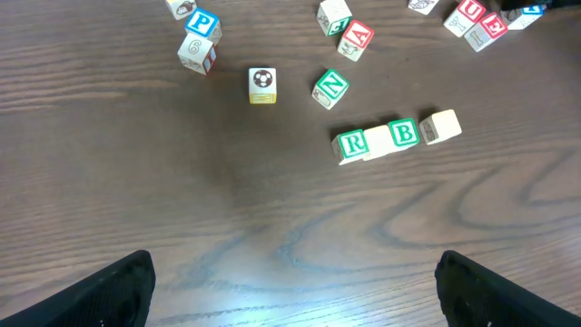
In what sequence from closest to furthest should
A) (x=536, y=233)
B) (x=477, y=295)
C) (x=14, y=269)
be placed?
(x=477, y=295)
(x=14, y=269)
(x=536, y=233)

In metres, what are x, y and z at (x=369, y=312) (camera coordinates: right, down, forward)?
(0.083, 0.162, 0.318)

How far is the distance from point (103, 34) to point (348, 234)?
0.372 metres

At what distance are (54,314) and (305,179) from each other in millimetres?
285

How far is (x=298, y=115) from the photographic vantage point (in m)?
0.353

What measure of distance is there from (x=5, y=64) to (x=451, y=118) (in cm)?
51.1

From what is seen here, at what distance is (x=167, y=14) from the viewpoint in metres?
0.362

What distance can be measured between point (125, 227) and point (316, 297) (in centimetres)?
21.6

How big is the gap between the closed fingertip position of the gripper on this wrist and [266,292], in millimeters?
241

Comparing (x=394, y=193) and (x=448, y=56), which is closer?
(x=394, y=193)

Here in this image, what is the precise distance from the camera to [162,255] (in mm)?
308

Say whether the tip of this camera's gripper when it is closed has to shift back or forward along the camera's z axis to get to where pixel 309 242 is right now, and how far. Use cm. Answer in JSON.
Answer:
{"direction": "forward", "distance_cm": 23.1}

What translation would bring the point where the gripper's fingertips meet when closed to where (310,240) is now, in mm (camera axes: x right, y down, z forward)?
(21, 51, 231)

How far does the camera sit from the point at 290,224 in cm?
32.7

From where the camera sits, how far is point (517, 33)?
40.8 cm

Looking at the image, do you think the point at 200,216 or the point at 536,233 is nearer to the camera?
the point at 200,216

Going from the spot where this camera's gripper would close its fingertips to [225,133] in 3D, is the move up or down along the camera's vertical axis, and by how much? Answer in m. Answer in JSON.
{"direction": "up", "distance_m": 0.069}

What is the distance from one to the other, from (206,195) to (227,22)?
21.7cm

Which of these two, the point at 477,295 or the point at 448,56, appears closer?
the point at 477,295

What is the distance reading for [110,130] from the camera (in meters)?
0.328

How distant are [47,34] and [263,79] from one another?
0.263m

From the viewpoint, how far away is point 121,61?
34.5 centimetres

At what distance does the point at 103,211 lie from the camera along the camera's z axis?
0.311 m

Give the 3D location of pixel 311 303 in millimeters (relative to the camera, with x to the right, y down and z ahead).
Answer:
(20, 149, 314)

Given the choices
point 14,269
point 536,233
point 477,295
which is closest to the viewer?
point 477,295

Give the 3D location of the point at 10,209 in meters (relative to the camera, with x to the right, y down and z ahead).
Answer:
(-0.293, 0.047, 0.303)

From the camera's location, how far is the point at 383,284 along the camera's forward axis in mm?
325
